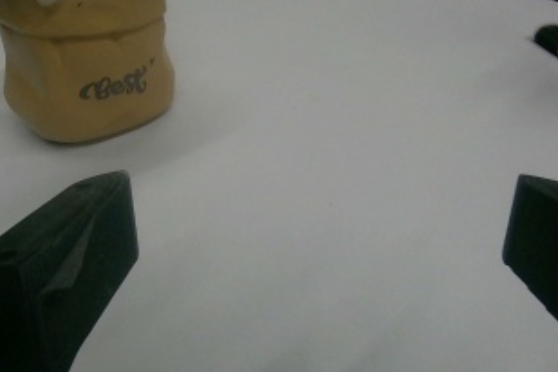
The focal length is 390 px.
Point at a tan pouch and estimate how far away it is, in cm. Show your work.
Pixel: (89, 69)
Endpoints: (5, 60), (165, 28)
Span in pixels = √((165 − 5)² + (60 − 28)²) = 163 px
Physical span ≈ 7.4 cm
Distance from the camera = focal length × physical span / span in pixels = 390 × 7.4 / 163 = 17.7 cm
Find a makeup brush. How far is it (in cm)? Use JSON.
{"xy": [551, 37], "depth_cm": 36.8}
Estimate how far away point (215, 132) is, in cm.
22.5
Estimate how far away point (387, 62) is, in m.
0.314
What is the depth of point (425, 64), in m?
0.321
